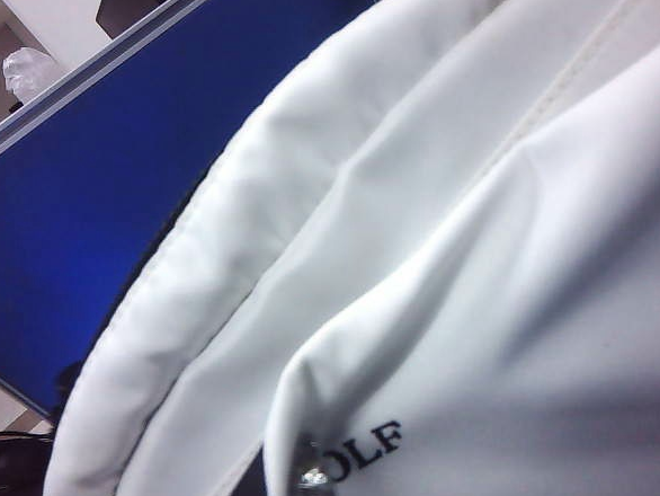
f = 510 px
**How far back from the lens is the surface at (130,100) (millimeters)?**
499 millimeters

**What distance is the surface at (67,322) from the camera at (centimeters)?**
52.1 centimeters

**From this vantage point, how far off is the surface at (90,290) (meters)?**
0.523 meters

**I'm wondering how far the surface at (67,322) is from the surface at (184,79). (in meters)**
0.271 meters

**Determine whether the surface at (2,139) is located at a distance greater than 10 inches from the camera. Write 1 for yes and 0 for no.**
1

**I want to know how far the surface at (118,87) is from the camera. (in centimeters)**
49.0 centimeters

